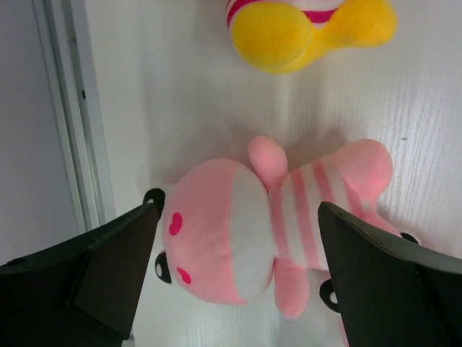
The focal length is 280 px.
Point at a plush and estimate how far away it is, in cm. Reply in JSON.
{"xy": [279, 35], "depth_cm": 14.5}
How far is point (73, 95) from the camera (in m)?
0.278
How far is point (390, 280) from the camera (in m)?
0.079
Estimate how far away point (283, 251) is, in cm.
20.8
